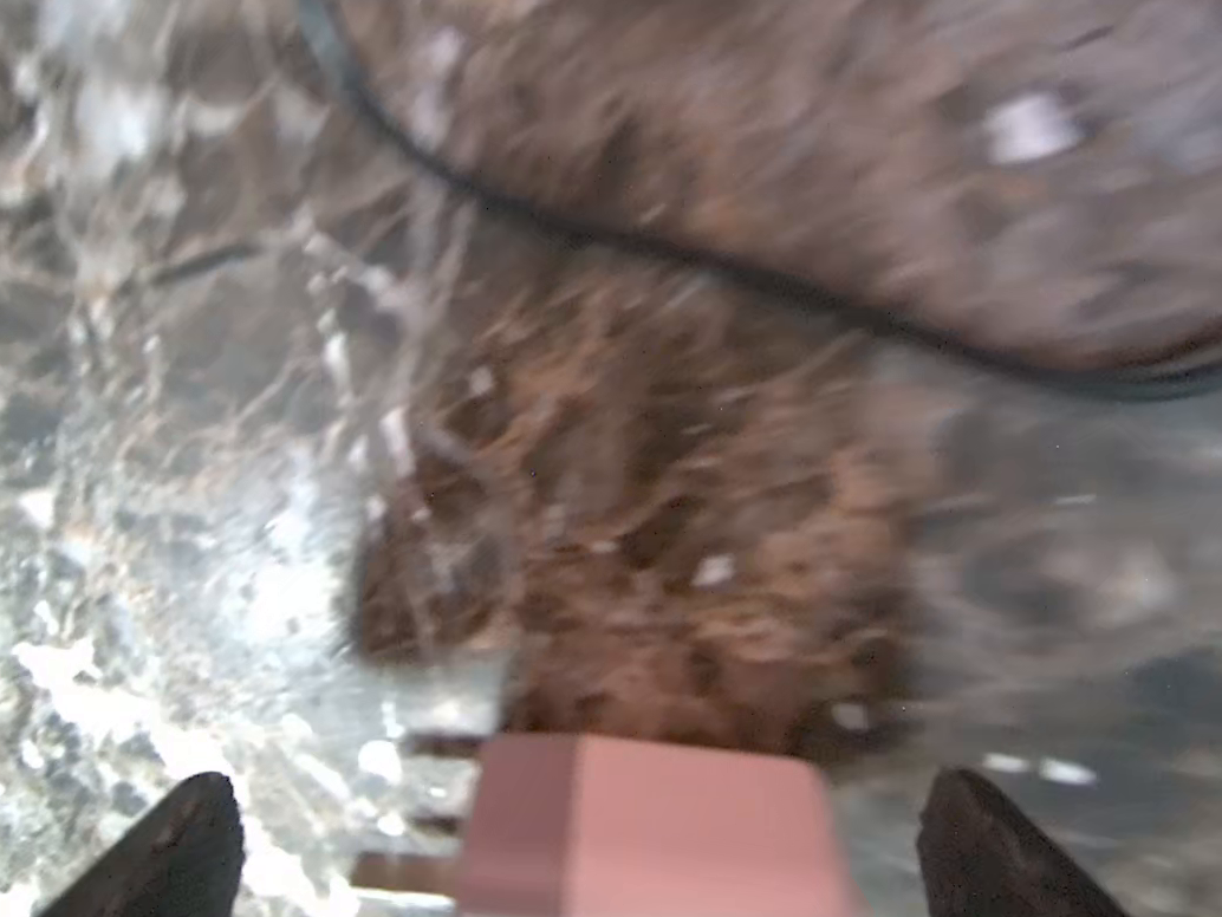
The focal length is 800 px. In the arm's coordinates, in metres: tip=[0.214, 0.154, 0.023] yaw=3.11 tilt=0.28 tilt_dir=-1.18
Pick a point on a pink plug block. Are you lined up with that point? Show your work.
Pink plug block: at (654, 880)
Going straight down, the gripper lands at: (579, 809)
Gap right in the picture ≈ 0.009 m
Gap up in the picture ≈ -0.003 m
Picture right, in the arm's axes = (cos(yaw), sin(yaw)) = (cos(3.11), sin(3.11)) = (-1.000, 0.032)
Picture up, in the arm's axes = (-sin(yaw), cos(yaw)) = (-0.032, -1.000)
Move = gap right × picture right + gap up × picture up = 0.009 × (-1.000, 0.032) + (-0.003) × (-0.032, -1.000) = (-0.009, 0.003) m
Goal = tip + move = (0.214, 0.154) + (-0.009, 0.003) = (0.205, 0.157) m
Length of the move = √((-0.009)² + 0.003²) = 0.009 m
Lined up (within 0.02 m)? 0.009 < 0.02, so yes
